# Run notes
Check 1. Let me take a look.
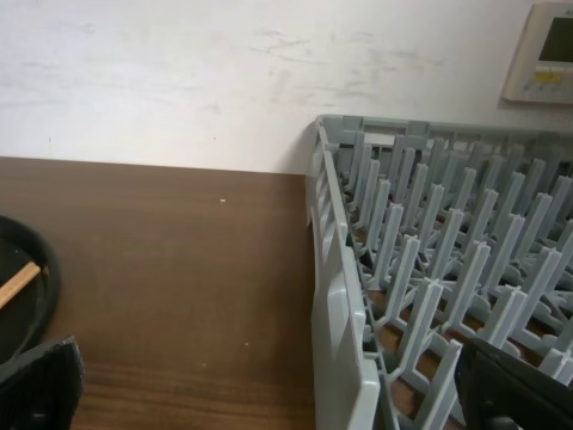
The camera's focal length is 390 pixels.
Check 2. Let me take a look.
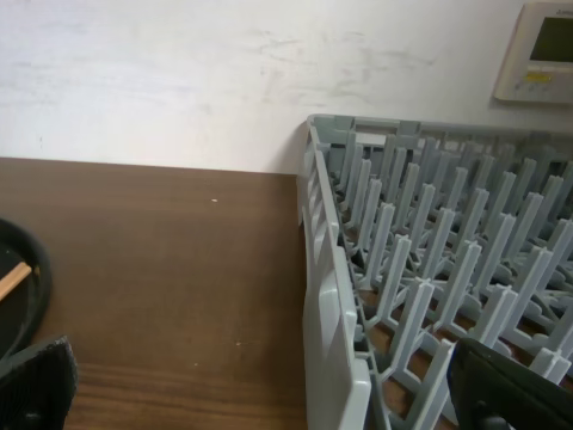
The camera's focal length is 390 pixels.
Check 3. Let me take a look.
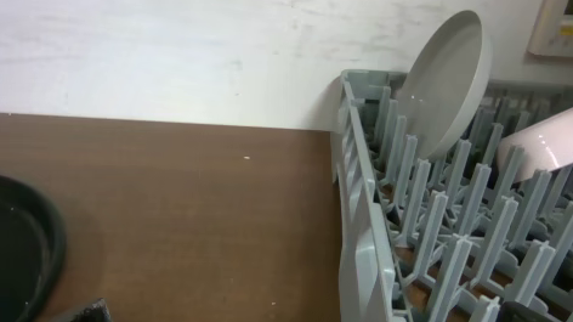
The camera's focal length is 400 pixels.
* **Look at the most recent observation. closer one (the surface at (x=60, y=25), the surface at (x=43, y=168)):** The surface at (x=43, y=168).
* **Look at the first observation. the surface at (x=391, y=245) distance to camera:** 37.9 cm.
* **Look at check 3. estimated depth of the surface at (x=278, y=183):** 48.2 cm.
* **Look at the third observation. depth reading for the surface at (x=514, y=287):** 25.6 cm.
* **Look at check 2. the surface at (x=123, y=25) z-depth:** 51.0 cm.
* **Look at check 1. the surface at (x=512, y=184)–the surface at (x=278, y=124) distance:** 31.9 cm.
